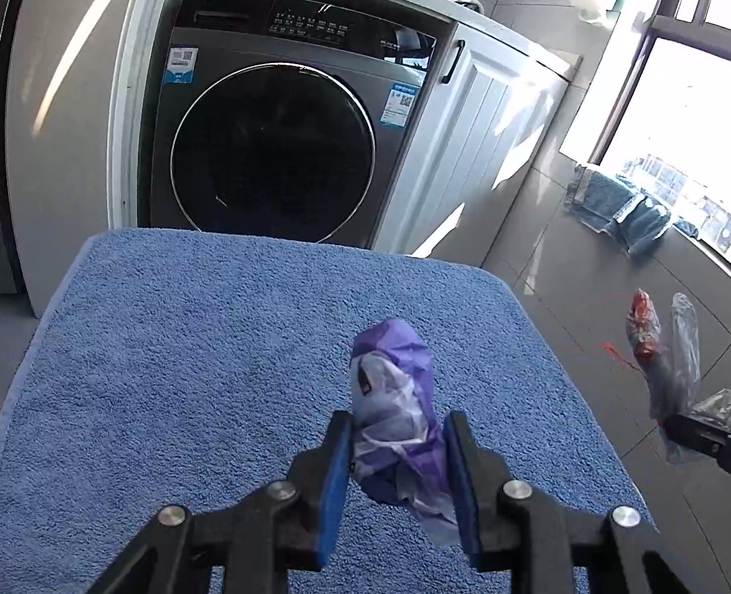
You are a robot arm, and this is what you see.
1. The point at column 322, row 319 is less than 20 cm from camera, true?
no
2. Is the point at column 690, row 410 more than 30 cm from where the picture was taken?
no
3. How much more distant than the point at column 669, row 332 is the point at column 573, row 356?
66.7 cm
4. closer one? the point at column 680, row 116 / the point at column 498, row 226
the point at column 680, row 116
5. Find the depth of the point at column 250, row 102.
68.2 cm
